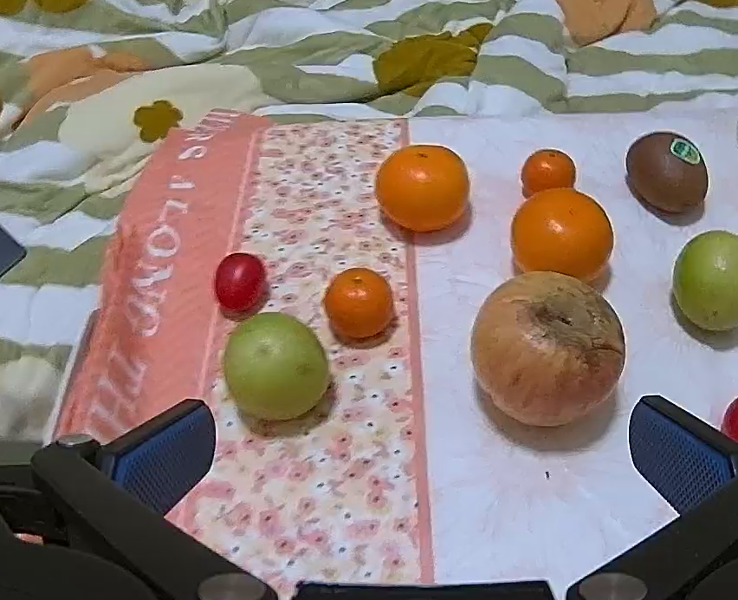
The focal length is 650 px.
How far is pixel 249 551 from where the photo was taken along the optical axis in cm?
27.3

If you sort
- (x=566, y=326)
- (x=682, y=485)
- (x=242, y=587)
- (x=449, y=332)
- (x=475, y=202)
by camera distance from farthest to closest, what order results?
(x=475, y=202), (x=449, y=332), (x=566, y=326), (x=682, y=485), (x=242, y=587)

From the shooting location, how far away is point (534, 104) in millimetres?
752

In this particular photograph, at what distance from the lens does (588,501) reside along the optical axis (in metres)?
0.279

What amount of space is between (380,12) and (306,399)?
85.1 centimetres

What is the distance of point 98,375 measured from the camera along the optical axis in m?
0.301

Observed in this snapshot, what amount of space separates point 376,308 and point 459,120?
0.209 m

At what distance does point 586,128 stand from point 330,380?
0.293 meters

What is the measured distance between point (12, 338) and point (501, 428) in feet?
1.756

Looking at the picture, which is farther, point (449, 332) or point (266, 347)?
point (449, 332)

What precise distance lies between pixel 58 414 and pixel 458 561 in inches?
7.69

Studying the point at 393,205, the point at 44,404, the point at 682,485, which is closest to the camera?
the point at 682,485

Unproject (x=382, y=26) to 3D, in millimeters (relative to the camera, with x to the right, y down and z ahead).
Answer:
(16, -427, 952)

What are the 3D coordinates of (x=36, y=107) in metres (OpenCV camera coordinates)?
(-0.479, -0.263, 0.807)

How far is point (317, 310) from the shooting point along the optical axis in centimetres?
36.3

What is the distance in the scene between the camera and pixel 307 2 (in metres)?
1.057

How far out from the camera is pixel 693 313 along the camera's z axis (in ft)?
1.038

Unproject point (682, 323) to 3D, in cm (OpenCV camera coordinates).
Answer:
(17.9, 1.6, 34.0)

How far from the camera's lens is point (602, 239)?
33.7cm

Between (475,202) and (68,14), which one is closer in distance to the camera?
(475,202)

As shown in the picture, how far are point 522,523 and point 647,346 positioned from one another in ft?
0.414

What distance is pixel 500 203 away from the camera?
0.413 meters
